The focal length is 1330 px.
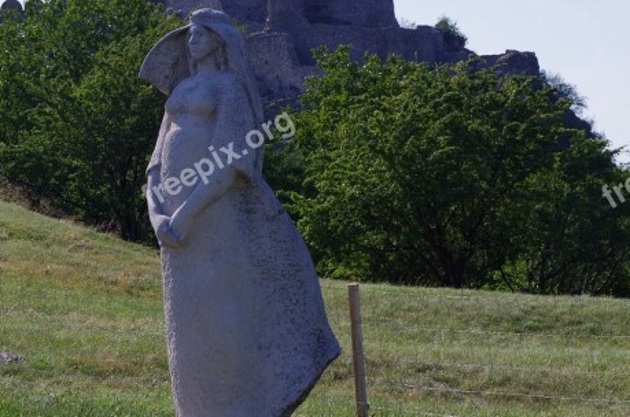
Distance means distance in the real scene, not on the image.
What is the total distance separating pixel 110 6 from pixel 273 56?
2342 cm

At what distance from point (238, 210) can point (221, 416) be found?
1.28m

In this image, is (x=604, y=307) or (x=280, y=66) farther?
(x=280, y=66)

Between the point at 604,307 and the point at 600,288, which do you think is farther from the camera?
the point at 600,288

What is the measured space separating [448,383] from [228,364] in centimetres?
906

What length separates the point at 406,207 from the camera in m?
37.7

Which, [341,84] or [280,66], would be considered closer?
[341,84]

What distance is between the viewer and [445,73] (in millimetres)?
43092

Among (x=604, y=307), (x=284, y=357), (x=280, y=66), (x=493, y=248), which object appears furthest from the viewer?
(x=280, y=66)

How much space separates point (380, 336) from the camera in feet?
68.6

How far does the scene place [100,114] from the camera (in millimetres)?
39501

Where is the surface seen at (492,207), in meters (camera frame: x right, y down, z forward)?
(5.02, -0.02, 38.11)

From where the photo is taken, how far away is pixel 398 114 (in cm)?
3888

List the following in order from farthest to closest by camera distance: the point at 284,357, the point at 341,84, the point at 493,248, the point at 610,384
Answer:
the point at 341,84 → the point at 493,248 → the point at 610,384 → the point at 284,357

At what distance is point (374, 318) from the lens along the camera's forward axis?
22.6 meters

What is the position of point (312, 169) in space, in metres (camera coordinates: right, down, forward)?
(-0.09, -1.24, 42.29)

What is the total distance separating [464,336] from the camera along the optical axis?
71.2ft

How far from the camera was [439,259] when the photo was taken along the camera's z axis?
38.3 metres

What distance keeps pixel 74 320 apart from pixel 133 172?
21.3m

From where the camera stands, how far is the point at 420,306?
23.8 metres

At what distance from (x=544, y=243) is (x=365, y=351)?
20.7m

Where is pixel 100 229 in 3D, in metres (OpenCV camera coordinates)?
(-6.28, 0.62, 38.80)

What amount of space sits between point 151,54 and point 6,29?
47244 millimetres
